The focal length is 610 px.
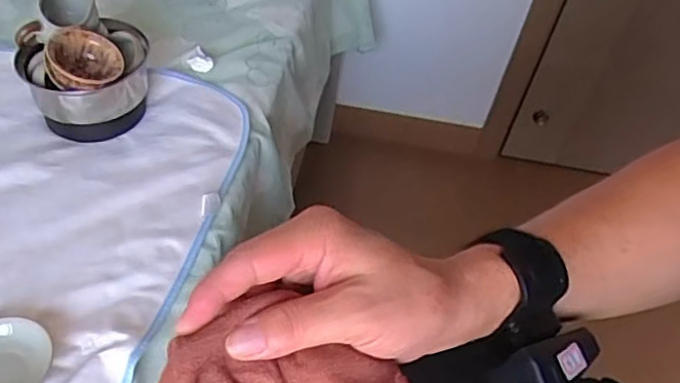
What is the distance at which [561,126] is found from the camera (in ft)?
5.031

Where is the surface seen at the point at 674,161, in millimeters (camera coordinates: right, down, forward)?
(204, -17, 430)

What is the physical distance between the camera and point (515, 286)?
349mm

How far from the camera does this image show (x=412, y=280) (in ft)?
1.013

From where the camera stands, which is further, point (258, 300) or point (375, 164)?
point (375, 164)

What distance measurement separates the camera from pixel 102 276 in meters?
0.578

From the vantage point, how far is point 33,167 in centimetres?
66.5

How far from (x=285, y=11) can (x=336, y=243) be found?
0.764m

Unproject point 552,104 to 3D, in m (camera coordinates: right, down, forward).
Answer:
(0.462, -0.192, 1.499)

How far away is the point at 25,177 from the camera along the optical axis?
0.657m

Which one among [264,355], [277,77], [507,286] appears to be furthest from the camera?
[277,77]

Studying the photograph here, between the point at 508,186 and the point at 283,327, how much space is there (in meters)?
1.450

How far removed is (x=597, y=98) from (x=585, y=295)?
118.0 cm

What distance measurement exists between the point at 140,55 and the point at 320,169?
916mm

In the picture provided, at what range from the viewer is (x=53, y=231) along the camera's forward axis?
0.606 m

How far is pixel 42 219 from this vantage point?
616 millimetres

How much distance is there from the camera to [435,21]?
150.9 cm

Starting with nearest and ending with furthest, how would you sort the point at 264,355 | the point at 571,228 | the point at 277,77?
the point at 264,355
the point at 571,228
the point at 277,77

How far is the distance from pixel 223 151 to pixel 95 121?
0.525 ft

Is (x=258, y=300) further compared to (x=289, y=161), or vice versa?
(x=289, y=161)

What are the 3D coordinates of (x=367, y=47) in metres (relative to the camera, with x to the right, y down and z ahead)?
(0.052, -0.317, 1.415)

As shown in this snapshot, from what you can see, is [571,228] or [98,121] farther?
[98,121]

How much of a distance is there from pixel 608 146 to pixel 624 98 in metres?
0.130
